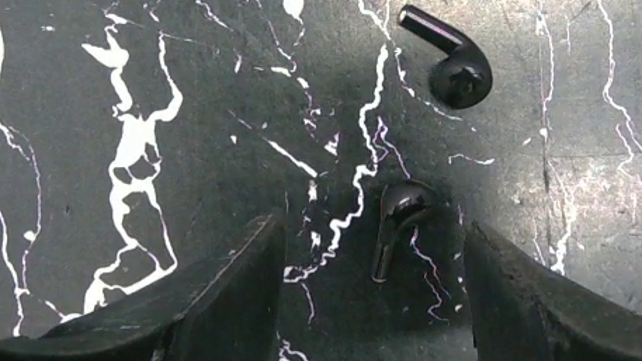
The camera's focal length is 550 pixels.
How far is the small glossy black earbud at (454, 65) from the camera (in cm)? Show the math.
True span: about 2.7 cm
Edges: (431, 16), (473, 105)
Span in pixels = sqrt((473 - 431)^2 + (105 - 16)^2) = 98 px
Distance from the camera = focal length * true span / span in pixels = 550 * 2.7 / 98 = 15.2 cm
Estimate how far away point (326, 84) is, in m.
0.16
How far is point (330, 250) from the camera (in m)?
0.17
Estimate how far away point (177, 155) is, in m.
0.17
